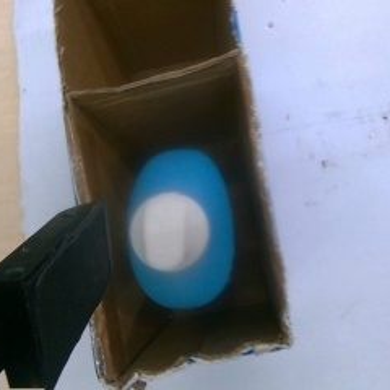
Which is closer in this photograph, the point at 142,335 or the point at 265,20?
the point at 142,335

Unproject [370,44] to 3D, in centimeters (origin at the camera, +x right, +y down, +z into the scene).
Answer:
(17.7, -15.1, 34.1)

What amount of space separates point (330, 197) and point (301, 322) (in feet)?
0.391

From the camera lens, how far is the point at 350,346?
0.307 meters

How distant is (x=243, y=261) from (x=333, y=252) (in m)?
0.087

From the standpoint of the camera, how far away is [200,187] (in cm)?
17.2

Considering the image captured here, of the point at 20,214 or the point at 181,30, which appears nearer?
the point at 181,30

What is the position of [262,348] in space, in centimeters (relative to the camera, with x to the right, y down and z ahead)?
(3.2, 7.2, 16.3)

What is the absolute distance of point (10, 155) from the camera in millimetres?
379

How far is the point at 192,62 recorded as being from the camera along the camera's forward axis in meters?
0.346

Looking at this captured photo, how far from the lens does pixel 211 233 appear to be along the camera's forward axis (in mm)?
154

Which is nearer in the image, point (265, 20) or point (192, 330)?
point (192, 330)

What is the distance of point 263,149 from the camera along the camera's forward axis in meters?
0.341

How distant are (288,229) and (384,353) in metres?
0.138

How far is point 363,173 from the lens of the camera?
12.81 inches

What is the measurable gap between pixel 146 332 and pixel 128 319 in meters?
0.033

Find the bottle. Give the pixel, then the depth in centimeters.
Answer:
[179, 228], 14.0 centimeters

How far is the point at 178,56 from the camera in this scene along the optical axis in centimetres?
33.4
